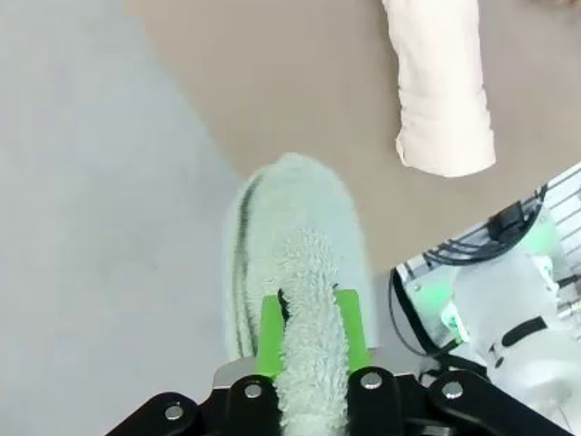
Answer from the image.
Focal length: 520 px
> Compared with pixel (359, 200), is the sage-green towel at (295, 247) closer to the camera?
yep
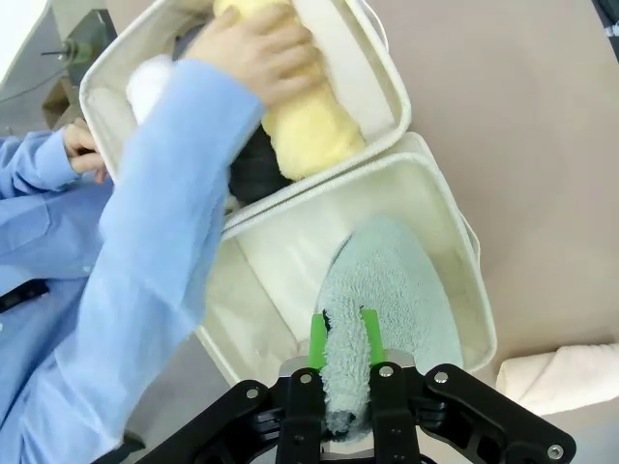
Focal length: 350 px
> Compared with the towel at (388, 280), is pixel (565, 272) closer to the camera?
nope
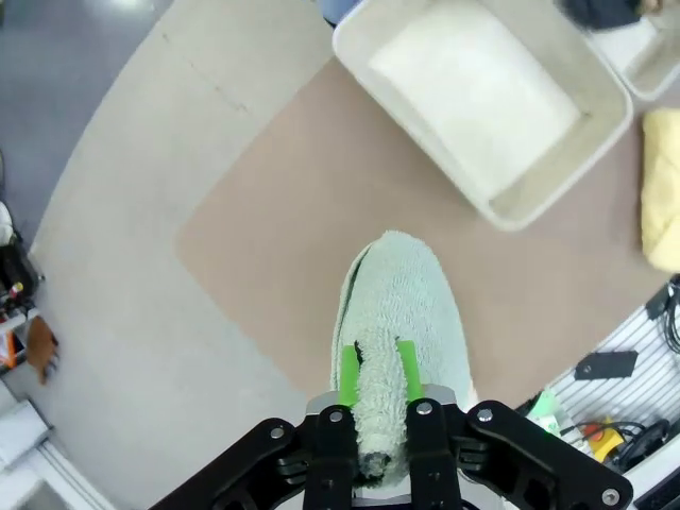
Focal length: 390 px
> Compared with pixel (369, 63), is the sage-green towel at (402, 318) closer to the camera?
yep
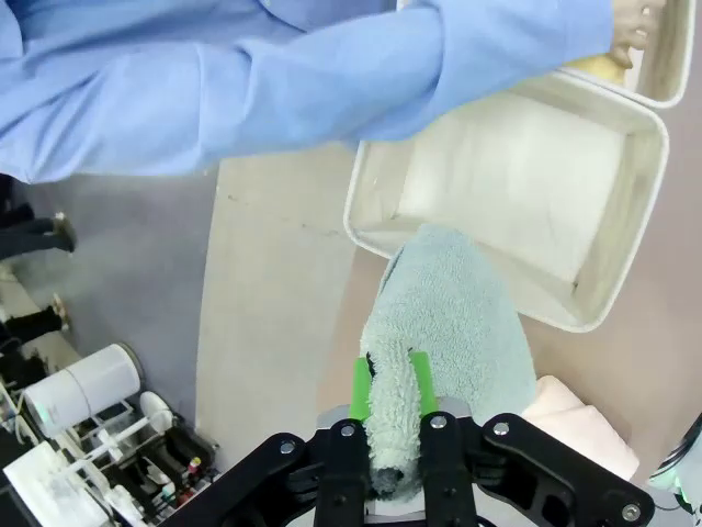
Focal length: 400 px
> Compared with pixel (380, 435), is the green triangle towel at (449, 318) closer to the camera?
nope
